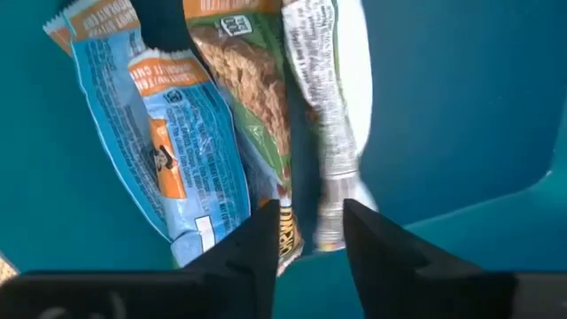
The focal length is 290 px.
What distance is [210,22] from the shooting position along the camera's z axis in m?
0.092

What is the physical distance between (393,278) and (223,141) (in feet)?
0.228

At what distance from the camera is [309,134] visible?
0.137m

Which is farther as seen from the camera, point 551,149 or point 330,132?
point 551,149

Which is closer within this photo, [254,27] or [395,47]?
[254,27]

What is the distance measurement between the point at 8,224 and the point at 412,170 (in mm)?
206

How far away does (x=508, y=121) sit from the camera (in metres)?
0.156

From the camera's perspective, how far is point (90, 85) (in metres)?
0.098

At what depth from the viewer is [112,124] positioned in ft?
0.335

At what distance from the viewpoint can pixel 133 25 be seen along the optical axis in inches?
3.65

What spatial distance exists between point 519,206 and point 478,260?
0.149 ft

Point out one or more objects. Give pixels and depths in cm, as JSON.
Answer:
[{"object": "green-and-white bar", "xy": [330, 99], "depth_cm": 11.3}, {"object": "blue-and-orange bar", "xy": [169, 151], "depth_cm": 9.7}]

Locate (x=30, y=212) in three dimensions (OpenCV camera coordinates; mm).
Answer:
(-121, 24, 135)

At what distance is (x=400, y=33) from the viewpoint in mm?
128

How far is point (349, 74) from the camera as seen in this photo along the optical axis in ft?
0.370

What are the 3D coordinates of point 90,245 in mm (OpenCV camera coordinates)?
(-101, 44, 148)

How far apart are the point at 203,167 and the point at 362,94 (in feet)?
0.232

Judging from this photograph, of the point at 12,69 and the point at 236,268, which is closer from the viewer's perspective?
the point at 236,268
